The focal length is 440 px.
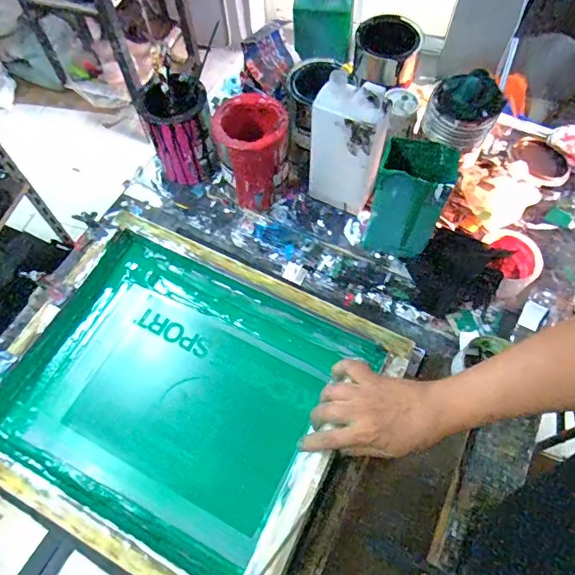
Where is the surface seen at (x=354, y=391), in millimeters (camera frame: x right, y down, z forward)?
(74, 115, 491)

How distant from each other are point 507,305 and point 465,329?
78mm

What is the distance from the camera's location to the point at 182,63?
2.137 meters

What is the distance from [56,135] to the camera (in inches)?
77.82

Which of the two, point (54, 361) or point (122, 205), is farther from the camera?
point (122, 205)

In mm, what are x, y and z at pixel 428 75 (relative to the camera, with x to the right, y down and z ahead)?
(667, -1006, 2102)

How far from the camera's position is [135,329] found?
2.199ft

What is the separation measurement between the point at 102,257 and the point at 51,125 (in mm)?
1656

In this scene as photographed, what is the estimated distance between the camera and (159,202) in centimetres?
77.8

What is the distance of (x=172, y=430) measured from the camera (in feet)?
2.005

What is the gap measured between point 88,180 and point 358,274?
1641 millimetres

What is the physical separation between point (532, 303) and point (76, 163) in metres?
1.912

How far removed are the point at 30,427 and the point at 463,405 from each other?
0.559m

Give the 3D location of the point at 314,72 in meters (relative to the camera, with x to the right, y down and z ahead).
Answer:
(0.042, -0.336, 0.692)

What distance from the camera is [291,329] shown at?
0.665 m

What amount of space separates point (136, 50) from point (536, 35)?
5.076 feet

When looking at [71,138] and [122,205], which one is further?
[71,138]

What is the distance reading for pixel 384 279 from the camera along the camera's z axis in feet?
2.281

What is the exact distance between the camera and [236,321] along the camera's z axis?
0.675 meters

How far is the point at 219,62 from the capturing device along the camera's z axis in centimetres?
220.7

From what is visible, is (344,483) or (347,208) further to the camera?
(347,208)

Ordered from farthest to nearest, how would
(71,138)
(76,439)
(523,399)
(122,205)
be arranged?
(71,138) > (122,205) > (76,439) > (523,399)

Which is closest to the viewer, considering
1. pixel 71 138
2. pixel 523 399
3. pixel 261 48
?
pixel 523 399
